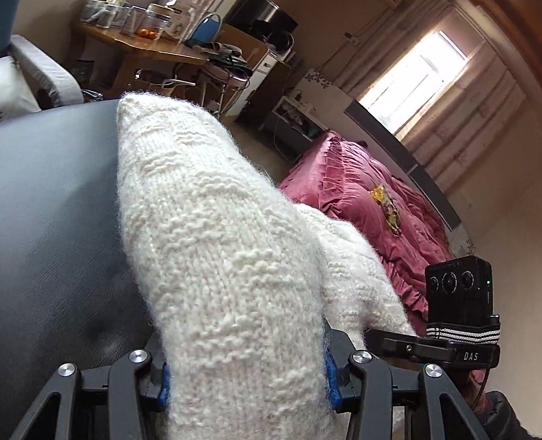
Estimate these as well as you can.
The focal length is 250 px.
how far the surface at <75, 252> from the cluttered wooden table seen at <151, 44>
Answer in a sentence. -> Going straight from the surface at <75, 252> to the cluttered wooden table seen at <151, 44> covers 978 mm.
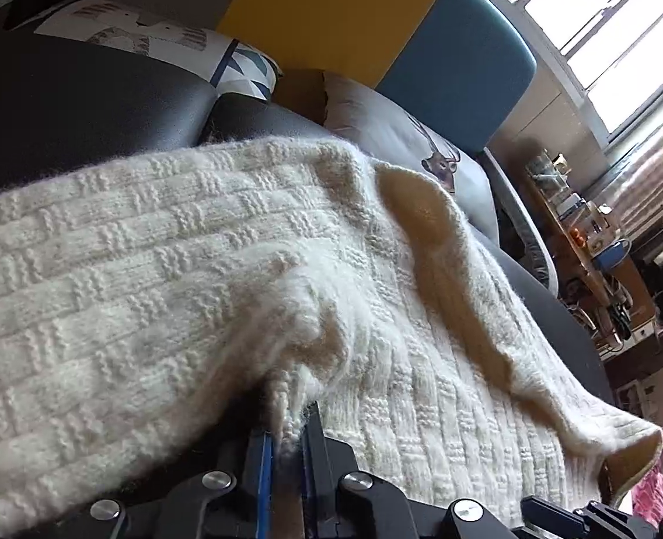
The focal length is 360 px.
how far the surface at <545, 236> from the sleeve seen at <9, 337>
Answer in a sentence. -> Going straight from the surface at <545, 236> to the sleeve seen at <9, 337> covers 1481 mm.
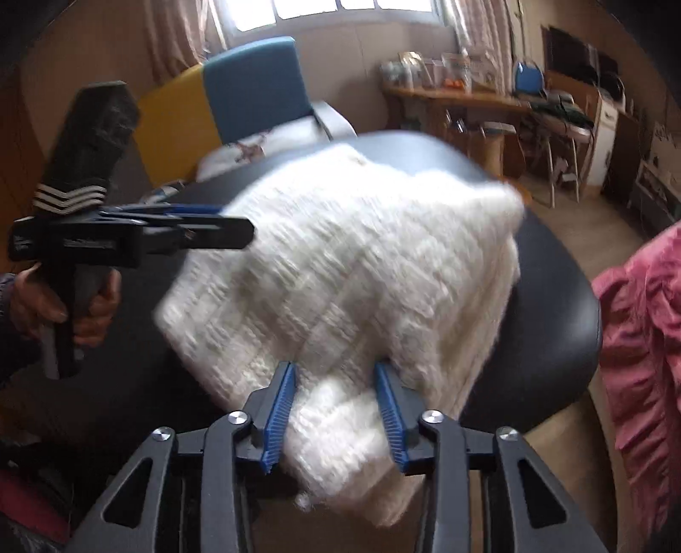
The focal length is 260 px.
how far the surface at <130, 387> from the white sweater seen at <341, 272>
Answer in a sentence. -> Going straight from the surface at <130, 387> to the white sweater seen at <341, 272> covers 241 mm.
